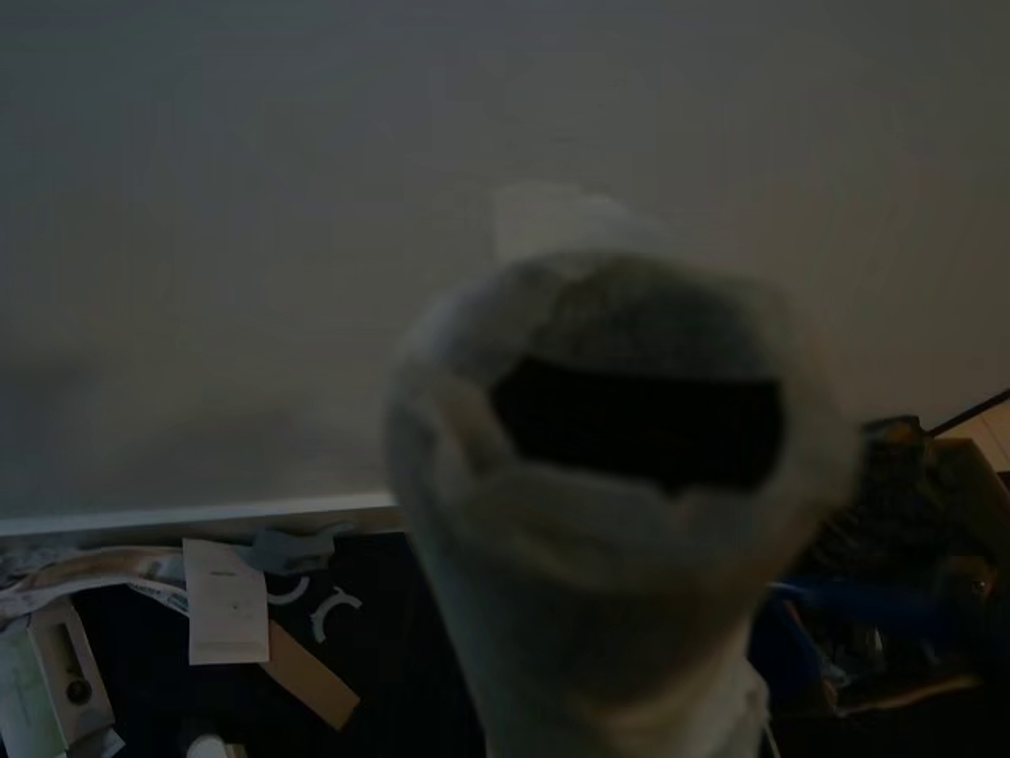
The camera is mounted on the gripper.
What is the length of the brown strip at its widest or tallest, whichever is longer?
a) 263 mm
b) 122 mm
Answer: b
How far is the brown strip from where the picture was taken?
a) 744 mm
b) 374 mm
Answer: a
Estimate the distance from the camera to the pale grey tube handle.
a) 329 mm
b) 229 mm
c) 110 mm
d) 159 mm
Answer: c
